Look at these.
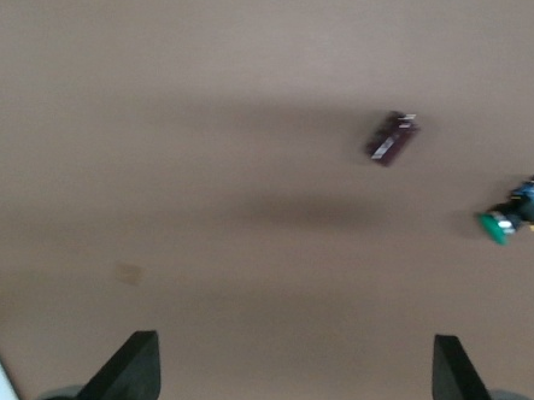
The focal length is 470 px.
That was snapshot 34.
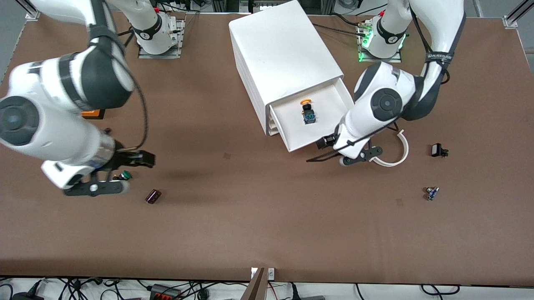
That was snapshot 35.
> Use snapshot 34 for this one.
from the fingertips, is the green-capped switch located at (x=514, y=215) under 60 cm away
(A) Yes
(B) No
A
